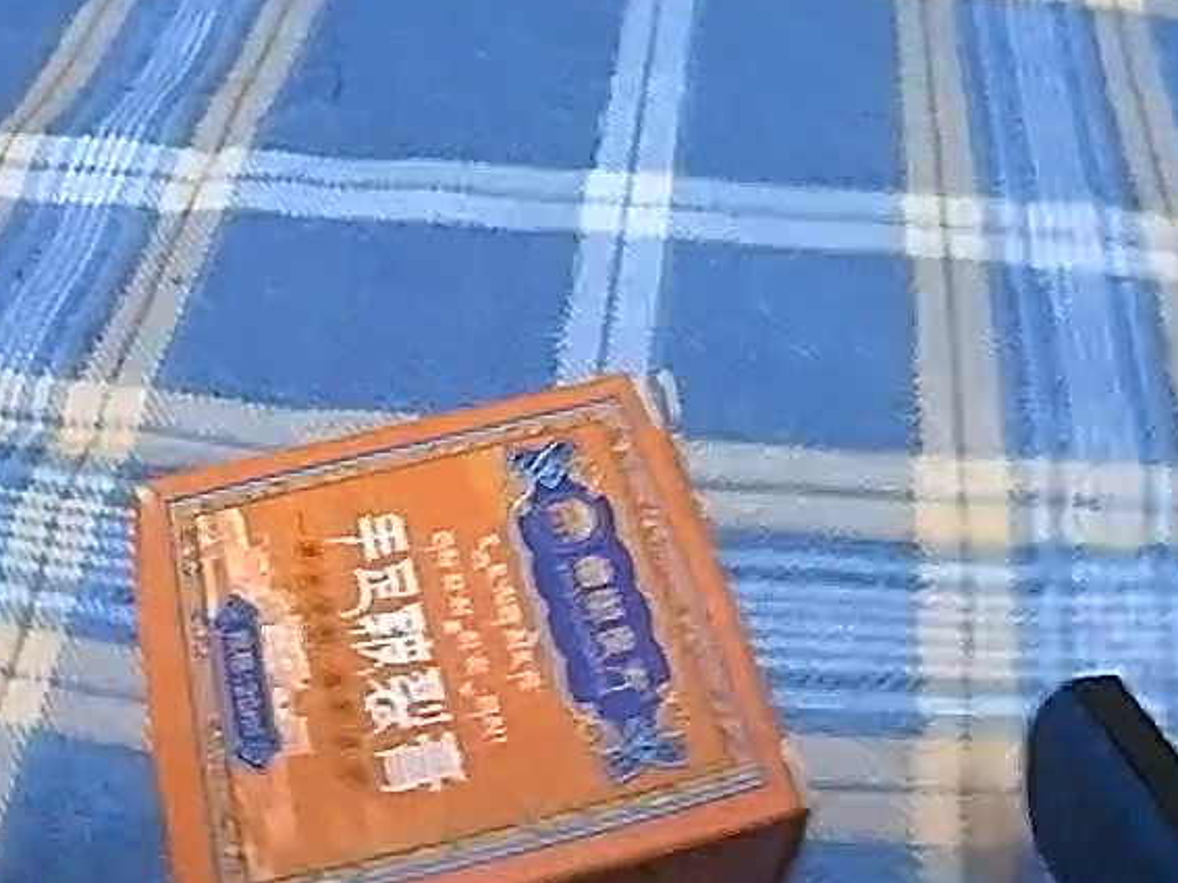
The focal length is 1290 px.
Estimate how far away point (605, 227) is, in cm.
18.4
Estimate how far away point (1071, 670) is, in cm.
13.4
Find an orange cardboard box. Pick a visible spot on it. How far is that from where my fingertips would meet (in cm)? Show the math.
Where the fingertips would meet: pixel (523, 671), depth ~ 12.9 cm
Orange cardboard box: pixel (466, 694), depth ~ 9.3 cm
Ahead = object depth - fingertip depth = 9.3 - 12.9 = -3.6 cm
Right of the fingertips ~ -0.5 cm
Down from the fingertips ~ -0.8 cm
Total distance = sqrt(ahead**2 + right**2 + down**2) = sqrt((-3.6)**2 + (-0.5)**2 + (-0.8)**2) = 3.7 cm
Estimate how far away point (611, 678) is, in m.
0.094
